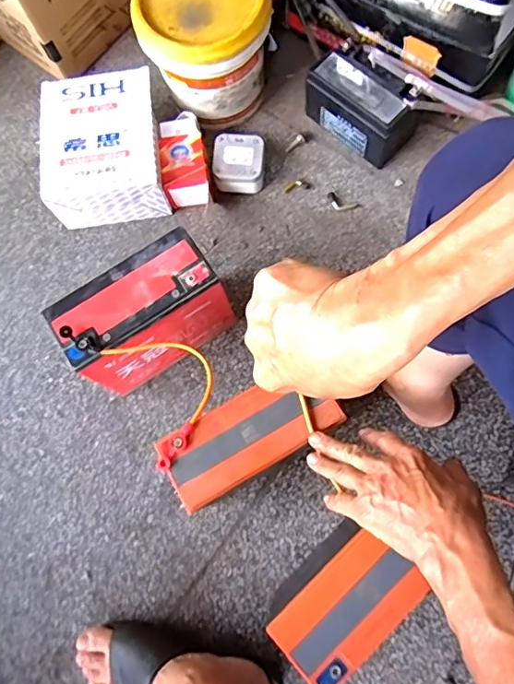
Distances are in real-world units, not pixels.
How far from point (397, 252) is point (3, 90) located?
0.824 metres

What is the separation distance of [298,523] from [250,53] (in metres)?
0.590

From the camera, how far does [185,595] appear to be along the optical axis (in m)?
0.631

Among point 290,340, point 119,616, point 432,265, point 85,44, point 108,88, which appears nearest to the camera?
point 432,265

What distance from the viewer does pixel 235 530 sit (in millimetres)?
650

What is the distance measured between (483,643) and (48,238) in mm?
716

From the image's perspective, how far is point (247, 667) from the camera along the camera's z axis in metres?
0.551

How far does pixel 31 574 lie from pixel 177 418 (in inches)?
10.02

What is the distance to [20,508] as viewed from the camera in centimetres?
67.4

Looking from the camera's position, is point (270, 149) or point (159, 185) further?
point (270, 149)

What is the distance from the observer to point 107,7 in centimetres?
78.3

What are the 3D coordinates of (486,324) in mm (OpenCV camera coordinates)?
(132, -10, 296)

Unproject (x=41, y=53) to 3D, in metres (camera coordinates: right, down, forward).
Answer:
(-0.326, -0.436, 0.781)

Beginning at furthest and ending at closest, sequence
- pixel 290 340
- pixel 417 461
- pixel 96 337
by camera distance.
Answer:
1. pixel 96 337
2. pixel 417 461
3. pixel 290 340

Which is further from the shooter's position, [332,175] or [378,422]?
[332,175]

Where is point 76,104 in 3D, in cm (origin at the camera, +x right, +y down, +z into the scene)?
(-24.8, -32.7, 71.2)

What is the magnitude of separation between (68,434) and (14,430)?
7.3 cm

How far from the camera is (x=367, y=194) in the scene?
29.34 inches

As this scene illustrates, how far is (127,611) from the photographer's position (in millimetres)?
635

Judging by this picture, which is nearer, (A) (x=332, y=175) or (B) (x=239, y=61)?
(B) (x=239, y=61)

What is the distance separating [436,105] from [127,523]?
683 mm

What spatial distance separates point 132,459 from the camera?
681 mm

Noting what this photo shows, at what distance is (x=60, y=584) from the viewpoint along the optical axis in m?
0.645
